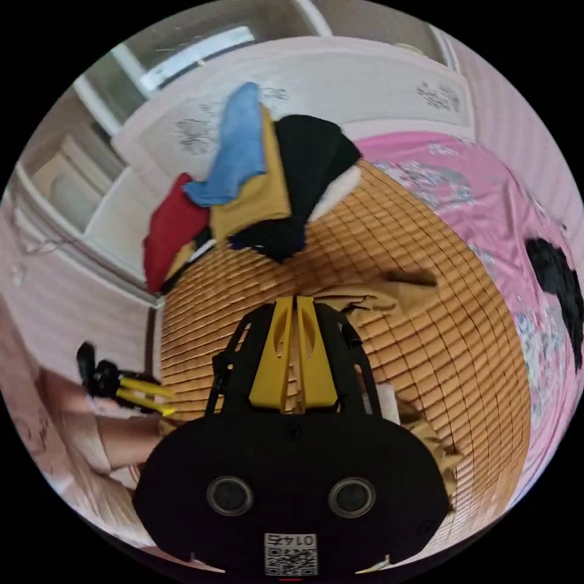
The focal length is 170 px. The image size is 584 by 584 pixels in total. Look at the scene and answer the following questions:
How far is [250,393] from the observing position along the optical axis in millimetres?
61

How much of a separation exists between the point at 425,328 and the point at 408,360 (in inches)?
2.71

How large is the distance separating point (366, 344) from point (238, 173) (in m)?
0.392

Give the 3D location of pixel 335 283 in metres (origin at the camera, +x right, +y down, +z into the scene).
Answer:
(0.090, -0.031, 0.353)

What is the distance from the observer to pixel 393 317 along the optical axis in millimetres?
288

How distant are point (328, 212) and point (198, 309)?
46.4cm

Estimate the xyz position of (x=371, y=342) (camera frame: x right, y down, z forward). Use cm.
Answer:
(14.4, 8.1, 28.7)

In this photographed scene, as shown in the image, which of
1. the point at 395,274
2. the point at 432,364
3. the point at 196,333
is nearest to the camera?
the point at 432,364

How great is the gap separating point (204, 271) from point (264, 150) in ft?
1.319

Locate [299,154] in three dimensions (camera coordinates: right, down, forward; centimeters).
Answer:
(1.4, -28.4, 26.8)

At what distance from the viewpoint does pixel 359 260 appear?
1.151ft

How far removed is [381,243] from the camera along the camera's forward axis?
347 millimetres

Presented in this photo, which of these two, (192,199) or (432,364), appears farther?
(192,199)

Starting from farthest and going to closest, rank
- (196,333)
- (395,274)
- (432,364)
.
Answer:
(196,333), (395,274), (432,364)

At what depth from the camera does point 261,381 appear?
65mm

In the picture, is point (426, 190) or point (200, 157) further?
point (200, 157)

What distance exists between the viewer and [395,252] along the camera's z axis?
329 millimetres

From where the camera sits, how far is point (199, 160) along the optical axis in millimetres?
495

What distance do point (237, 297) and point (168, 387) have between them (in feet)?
1.214

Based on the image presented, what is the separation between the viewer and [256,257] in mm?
452

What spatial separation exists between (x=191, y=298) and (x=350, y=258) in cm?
47.6

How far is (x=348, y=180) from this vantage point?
0.382 m
